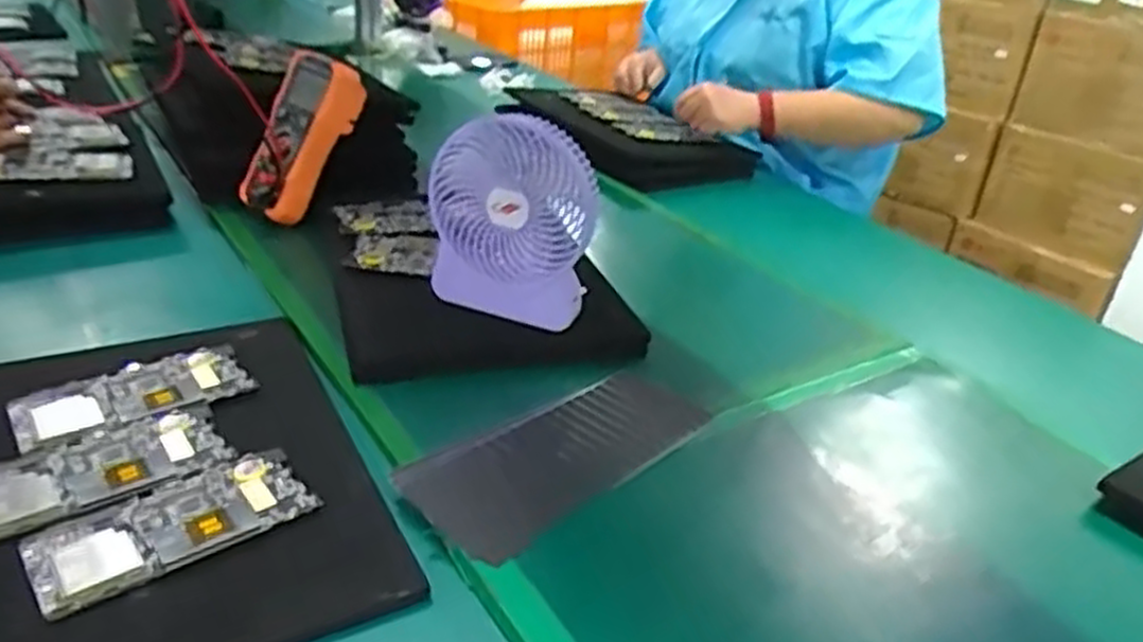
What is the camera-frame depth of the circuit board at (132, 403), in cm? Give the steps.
Edge pixels: (11, 426), (239, 364)
Real span parallel to the image plane ≈ 17.4 cm
Apparent span = sqrt((239 - 11)^2 + (426 - 364)^2) = 236 px
Focal length ≈ 840 px
Distance = focal length * real span / apparent span = 840 * 17.4 / 236 = 61.9 cm
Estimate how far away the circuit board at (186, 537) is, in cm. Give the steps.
Edge pixels: (30, 584), (295, 475)
Real span parallel to the image plane ≈ 17.5 cm
Apparent span = sqrt((295 - 30)^2 + (584 - 475)^2) = 287 px
Distance = focal length * real span / apparent span = 840 * 17.5 / 287 = 51.2 cm
